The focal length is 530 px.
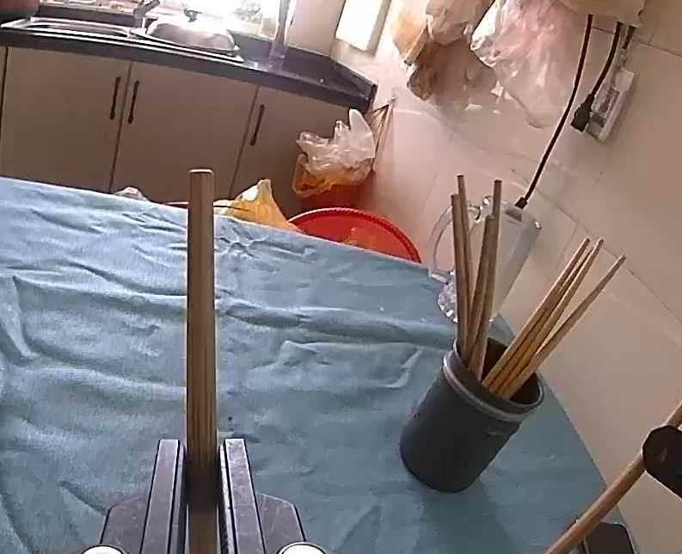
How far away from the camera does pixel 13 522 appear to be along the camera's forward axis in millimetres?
226

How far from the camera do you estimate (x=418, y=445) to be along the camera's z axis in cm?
39.4

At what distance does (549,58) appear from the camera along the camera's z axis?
771mm

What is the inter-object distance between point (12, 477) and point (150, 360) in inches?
6.11

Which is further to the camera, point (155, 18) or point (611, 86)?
point (155, 18)

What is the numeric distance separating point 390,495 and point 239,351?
175mm

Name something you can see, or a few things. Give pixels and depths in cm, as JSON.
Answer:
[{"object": "dark grey holder cup", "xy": [470, 426], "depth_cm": 36.2}, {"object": "wooden chopstick", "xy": [200, 340], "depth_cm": 12.5}, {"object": "blue cloth", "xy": [35, 366], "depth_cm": 33.0}]

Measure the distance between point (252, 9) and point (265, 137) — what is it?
70.5cm

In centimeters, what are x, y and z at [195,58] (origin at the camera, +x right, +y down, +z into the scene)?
(-37.9, -62.4, 136.9)

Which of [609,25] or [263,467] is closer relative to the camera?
[263,467]

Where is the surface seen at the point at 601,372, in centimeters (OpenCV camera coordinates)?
(37.0, 11.9, 66.5)

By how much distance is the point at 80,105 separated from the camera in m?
1.329

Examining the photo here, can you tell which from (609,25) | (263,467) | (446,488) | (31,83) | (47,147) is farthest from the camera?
(47,147)

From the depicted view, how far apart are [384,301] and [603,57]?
53.4cm

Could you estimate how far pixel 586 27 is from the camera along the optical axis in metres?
0.722

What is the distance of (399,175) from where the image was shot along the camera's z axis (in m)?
1.328

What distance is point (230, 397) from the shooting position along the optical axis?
38.9cm

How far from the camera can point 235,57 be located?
153.8 centimetres
